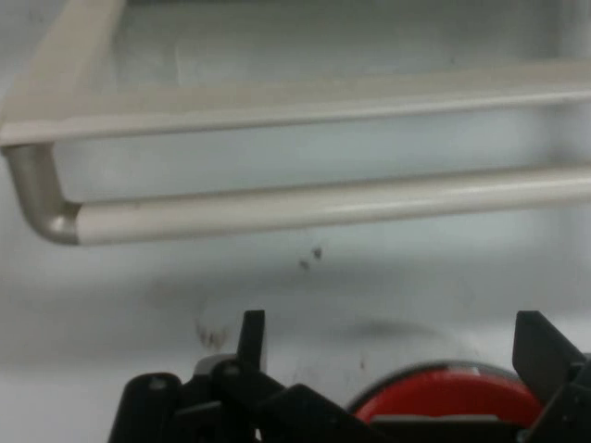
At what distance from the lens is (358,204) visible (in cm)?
26.5

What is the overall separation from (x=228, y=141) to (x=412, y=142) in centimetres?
13.4

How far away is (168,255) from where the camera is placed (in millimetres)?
380

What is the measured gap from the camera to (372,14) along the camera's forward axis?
1.384ft

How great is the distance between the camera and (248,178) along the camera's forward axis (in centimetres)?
39.9

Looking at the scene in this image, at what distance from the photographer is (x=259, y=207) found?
265 mm

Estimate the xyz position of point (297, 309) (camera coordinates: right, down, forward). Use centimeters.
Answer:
(0.2, 5.8, 36.9)

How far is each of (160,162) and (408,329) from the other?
0.206m

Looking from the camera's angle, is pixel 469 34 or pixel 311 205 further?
pixel 469 34

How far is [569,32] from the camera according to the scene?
421mm

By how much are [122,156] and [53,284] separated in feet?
0.327

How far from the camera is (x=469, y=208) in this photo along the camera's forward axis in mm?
272

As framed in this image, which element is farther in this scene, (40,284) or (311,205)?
(40,284)

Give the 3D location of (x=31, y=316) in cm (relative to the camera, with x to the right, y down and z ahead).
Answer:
(-16.9, 6.1, 36.3)

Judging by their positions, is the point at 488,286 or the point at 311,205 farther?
the point at 488,286

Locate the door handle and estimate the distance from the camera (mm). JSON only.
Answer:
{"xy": [322, 204], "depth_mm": 266}

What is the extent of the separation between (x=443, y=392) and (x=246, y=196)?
14.2 cm

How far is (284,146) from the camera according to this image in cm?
40.6
